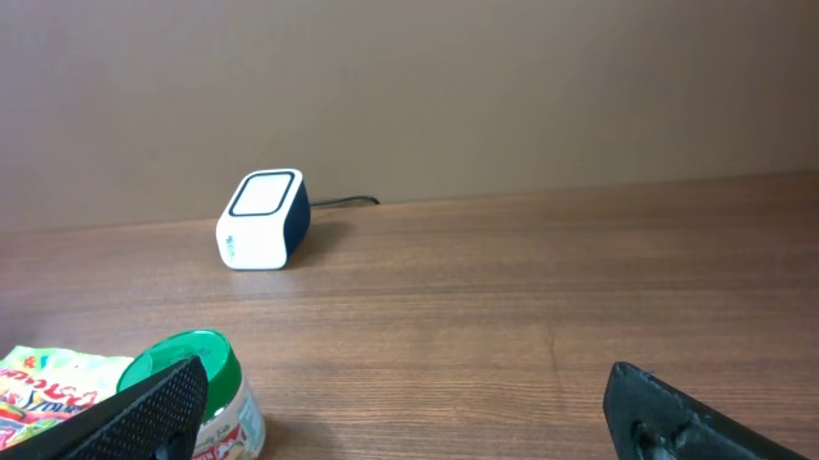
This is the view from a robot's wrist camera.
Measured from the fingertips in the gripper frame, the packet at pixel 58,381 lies 28.0 cm left, 17.8 cm down and 17.5 cm forward.
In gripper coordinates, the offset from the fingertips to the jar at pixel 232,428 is 10.2 cm left, 13.5 cm down and 9.7 cm forward.
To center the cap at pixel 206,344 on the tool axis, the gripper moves 12.6 cm left and 10.2 cm down.
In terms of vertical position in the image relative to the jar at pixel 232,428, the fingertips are further up.
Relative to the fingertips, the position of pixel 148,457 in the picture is lower.
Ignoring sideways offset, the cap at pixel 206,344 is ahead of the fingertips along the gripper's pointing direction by 13.2 cm.
